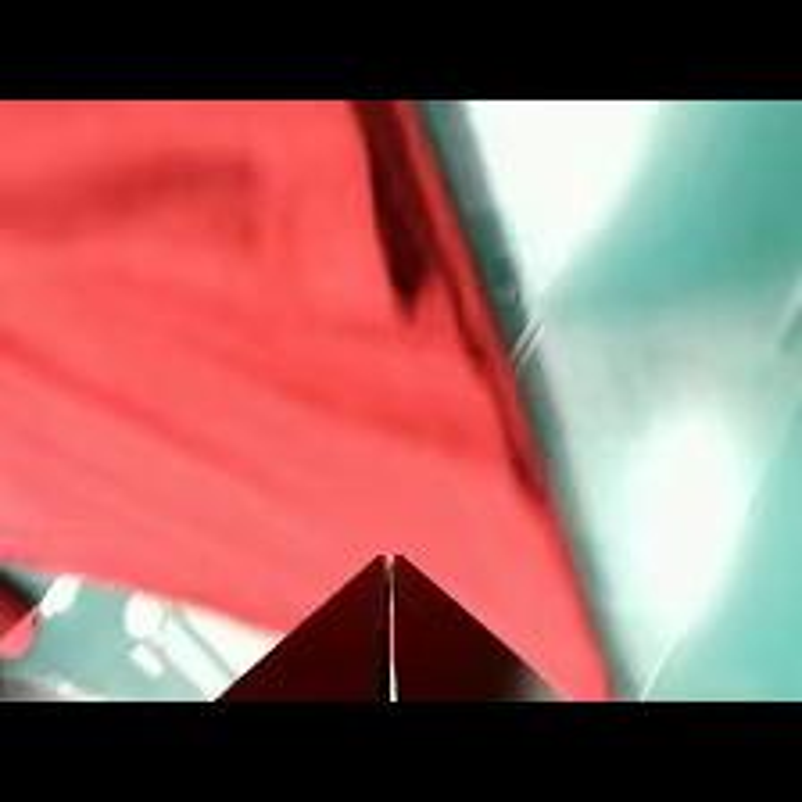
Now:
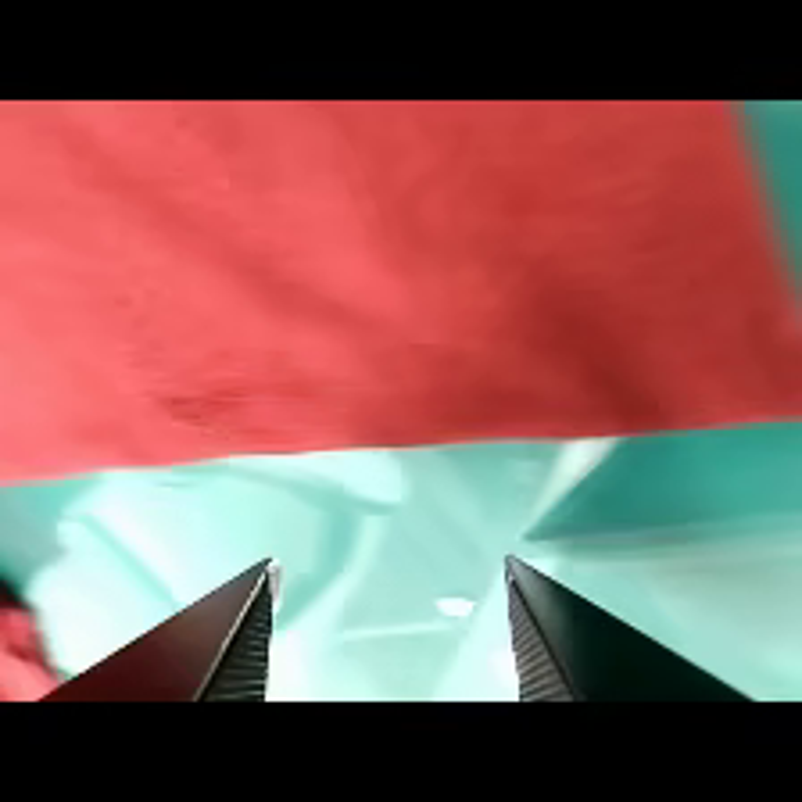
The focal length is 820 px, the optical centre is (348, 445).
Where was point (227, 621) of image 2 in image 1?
on the gripper
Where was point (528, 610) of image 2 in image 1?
on the gripper
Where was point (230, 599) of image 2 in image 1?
on the gripper
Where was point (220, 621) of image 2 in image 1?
on the gripper
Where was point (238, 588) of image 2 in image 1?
on the gripper
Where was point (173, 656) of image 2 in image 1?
on the gripper
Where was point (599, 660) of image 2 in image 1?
on the gripper
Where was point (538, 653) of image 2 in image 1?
on the gripper
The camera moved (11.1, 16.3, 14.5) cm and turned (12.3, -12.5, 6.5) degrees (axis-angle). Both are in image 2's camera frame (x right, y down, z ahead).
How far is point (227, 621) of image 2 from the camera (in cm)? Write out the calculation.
In image 1: it moves with the camera, so can't triangulate
Depth ≈ 13.4 cm
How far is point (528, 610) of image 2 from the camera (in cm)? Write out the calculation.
In image 1: it moves with the camera, so can't triangulate
Depth ≈ 15.0 cm
